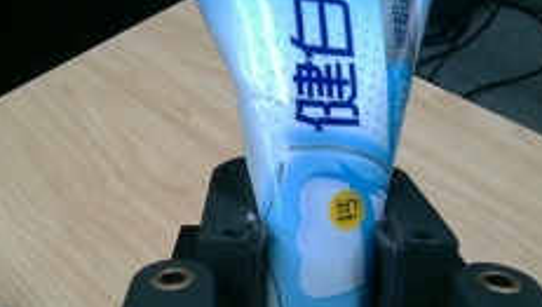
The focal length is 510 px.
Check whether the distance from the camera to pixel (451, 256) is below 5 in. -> yes
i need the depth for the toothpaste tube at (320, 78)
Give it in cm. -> 8.2 cm
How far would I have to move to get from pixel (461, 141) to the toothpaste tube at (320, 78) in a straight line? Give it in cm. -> 36.9 cm
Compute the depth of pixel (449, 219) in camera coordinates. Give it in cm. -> 36.7 cm
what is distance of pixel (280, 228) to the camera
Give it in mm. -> 82 mm
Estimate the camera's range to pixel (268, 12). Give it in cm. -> 8.2 cm
